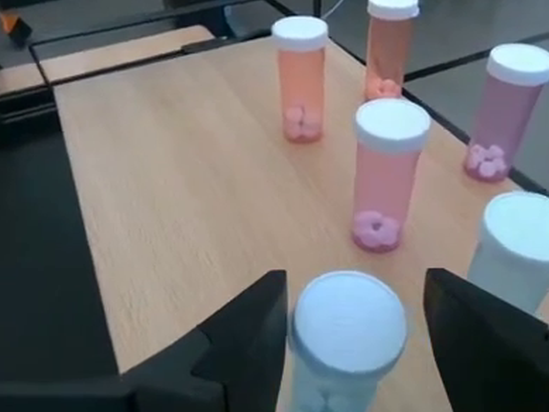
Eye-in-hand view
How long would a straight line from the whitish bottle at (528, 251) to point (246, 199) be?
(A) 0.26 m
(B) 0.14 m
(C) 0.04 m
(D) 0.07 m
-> (B)
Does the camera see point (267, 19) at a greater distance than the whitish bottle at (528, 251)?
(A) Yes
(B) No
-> (A)
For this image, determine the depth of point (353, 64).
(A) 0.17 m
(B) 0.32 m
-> (B)
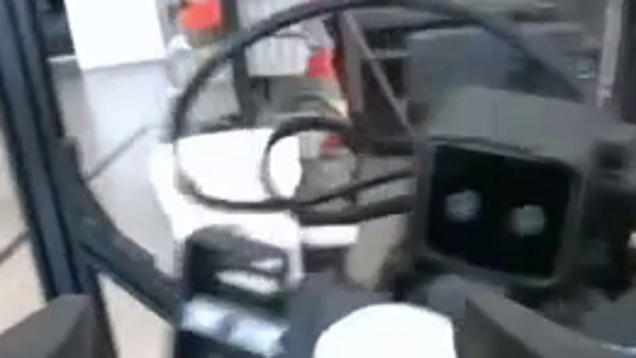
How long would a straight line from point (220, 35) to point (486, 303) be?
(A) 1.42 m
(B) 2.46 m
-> (B)
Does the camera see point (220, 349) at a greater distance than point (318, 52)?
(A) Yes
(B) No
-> (B)
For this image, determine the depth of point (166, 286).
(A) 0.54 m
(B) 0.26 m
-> (A)
